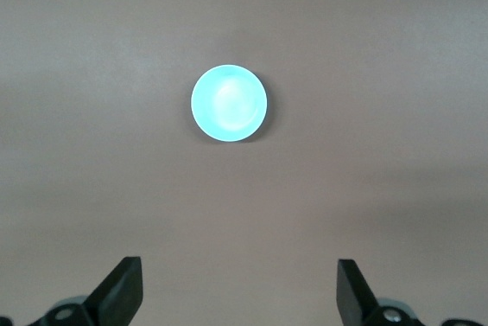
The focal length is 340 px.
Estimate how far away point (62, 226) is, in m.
0.609
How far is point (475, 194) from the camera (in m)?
0.568
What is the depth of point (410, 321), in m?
0.102
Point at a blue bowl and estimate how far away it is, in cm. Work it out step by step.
Location: (228, 102)
Edge pixels: (191, 103), (267, 103)
Size in the image = 267 − 191 = 76 px
Actual size ≈ 12.2 cm
Depth = focal length × actual size ÷ size in the image = 340 × 12.2 ÷ 76 = 54.6 cm
